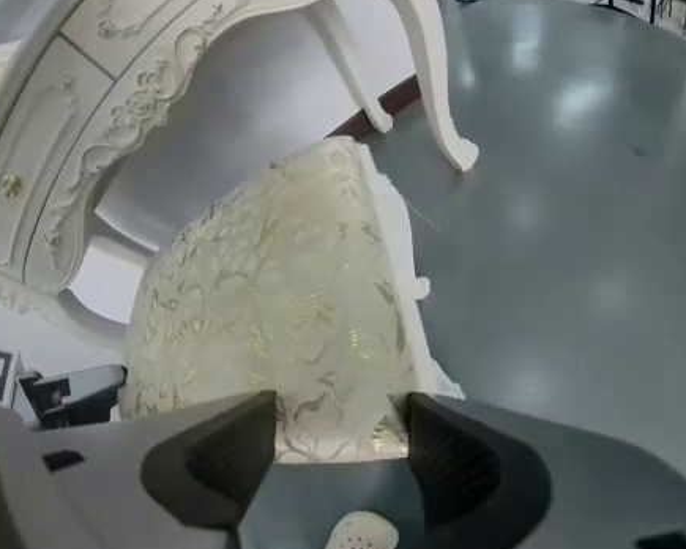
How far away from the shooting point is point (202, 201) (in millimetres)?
750

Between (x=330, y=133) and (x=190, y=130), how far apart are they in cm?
46.7

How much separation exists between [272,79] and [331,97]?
0.21m

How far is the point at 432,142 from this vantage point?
685 mm

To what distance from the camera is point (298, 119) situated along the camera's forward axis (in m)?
0.70

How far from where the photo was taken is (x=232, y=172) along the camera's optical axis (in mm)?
730

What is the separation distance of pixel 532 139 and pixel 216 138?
0.94 m

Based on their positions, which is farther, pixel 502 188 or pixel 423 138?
pixel 423 138

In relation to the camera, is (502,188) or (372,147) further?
(372,147)

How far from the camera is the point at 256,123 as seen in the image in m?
0.66

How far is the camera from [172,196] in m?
0.69

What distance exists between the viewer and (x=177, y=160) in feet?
2.02

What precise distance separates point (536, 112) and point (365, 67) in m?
0.56

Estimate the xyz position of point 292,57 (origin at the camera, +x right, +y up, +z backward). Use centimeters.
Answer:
(-14.8, 65.0, -55.7)

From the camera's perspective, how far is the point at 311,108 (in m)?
0.70

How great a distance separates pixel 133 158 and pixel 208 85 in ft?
1.02

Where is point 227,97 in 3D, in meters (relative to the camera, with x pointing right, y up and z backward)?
(-0.340, 0.528, -0.567)

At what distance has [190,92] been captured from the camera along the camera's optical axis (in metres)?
0.51

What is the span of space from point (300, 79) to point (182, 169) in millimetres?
474

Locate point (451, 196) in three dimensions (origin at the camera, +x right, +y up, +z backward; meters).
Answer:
(0.289, 0.207, -0.584)
